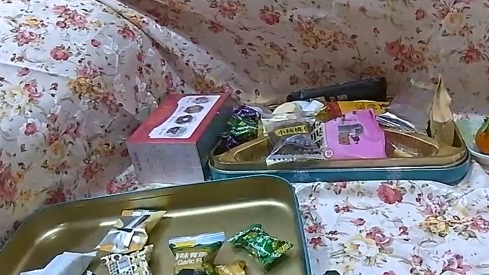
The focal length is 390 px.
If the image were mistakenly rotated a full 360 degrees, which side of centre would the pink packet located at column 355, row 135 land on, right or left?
right
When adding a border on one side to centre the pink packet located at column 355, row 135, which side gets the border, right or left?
right
